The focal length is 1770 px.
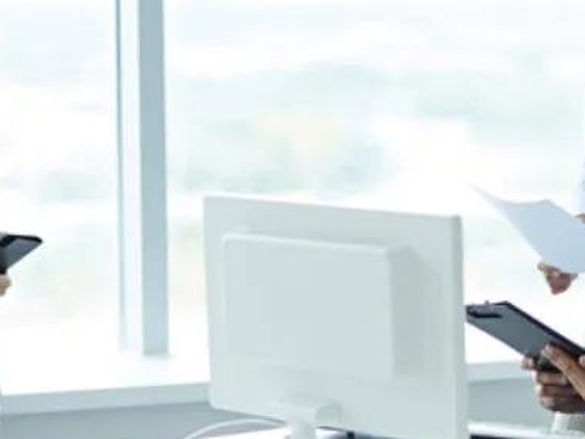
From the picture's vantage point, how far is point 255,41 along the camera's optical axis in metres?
4.37

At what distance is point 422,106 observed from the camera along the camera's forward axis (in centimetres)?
455

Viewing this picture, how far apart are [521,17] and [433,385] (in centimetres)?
268

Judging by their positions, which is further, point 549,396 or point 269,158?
point 269,158

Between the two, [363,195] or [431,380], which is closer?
[431,380]

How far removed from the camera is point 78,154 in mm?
4301

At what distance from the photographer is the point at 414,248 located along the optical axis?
2052mm

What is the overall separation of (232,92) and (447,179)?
0.62 meters

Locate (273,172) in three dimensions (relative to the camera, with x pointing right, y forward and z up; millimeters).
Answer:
(-49, 4432, 119)

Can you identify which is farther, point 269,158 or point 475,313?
point 269,158

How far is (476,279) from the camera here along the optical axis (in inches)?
183

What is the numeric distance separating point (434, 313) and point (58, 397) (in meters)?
2.01

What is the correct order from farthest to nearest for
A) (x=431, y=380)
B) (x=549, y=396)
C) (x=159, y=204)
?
1. (x=159, y=204)
2. (x=549, y=396)
3. (x=431, y=380)

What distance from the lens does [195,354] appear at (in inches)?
171

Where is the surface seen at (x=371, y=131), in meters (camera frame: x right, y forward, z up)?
(0.20, 4.51, 0.22)

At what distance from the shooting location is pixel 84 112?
14.1 feet

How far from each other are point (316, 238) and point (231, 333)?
0.20 m

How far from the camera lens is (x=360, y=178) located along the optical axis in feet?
14.8

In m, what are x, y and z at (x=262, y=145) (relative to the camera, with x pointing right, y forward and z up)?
(-0.08, 4.41, 0.18)

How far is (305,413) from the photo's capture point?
217 cm

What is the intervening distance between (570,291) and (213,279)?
2.66 metres

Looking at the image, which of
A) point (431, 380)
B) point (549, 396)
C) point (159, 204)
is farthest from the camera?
point (159, 204)

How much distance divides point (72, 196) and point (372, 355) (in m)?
2.32
